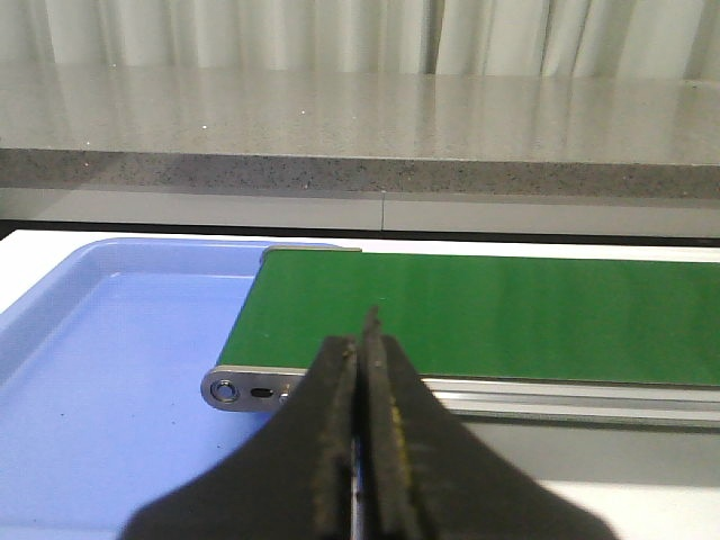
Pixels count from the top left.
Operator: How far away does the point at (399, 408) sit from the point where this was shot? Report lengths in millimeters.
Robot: 85 millimeters
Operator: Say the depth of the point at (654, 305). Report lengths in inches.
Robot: 14.7 inches
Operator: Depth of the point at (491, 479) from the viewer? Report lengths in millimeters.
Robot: 68 millimeters
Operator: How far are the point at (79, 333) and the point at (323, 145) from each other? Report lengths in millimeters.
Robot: 317 millimeters
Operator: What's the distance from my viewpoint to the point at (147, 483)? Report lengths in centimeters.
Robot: 31.4 centimeters
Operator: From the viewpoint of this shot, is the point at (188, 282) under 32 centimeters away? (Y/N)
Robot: N
